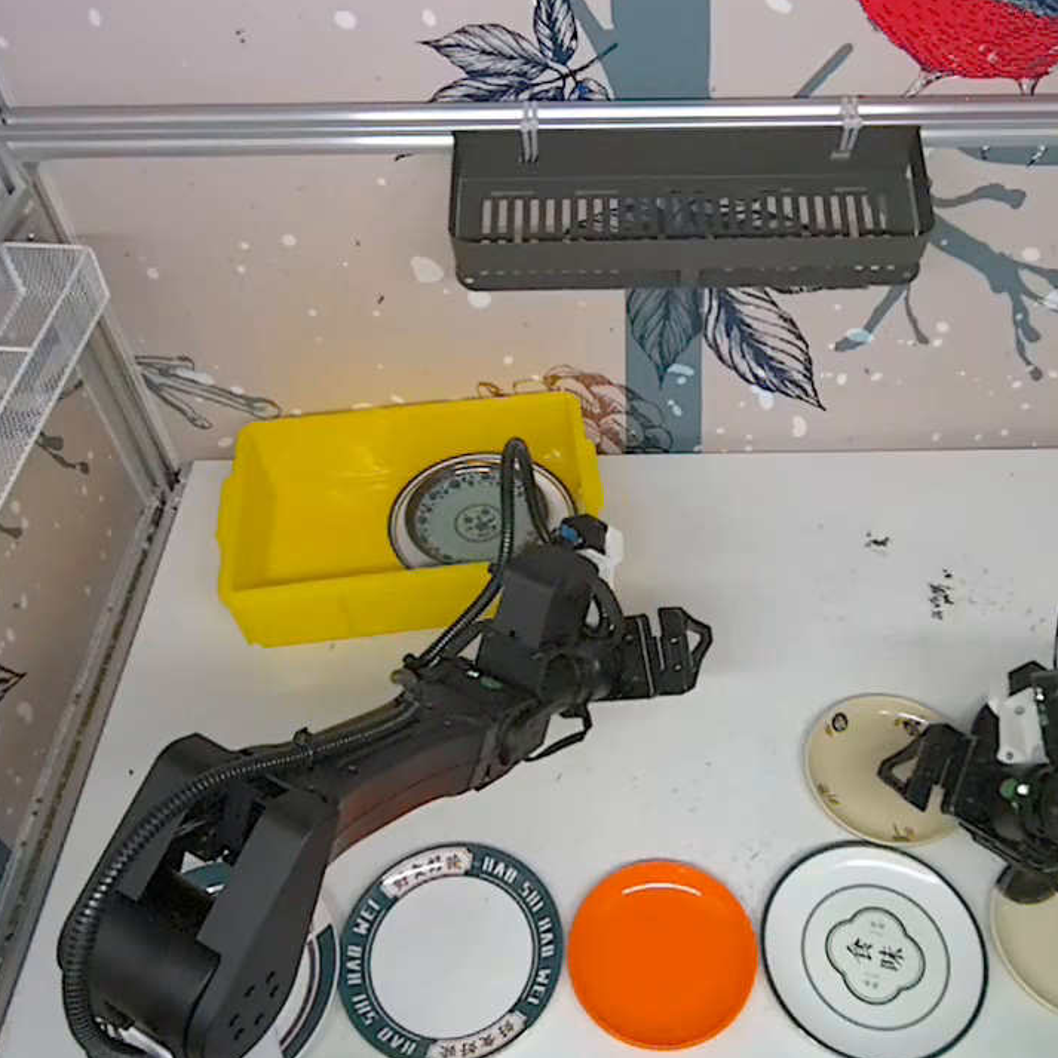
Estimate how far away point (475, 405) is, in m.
1.214
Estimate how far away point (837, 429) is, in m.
1.264
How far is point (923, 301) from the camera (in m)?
1.153
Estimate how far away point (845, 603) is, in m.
1.136
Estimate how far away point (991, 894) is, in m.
0.897
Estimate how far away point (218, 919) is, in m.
0.481
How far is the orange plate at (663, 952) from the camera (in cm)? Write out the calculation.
Real size ≈ 14.9 cm
Edges: (597, 1019), (729, 886)
Size in the image = √((729 - 597)² + (1019 - 886)²) = 187 px
Focal length ≈ 1080 px
Depth = focal length × real size / size in the image = 1080 × 14.9 / 187 = 86.1 cm
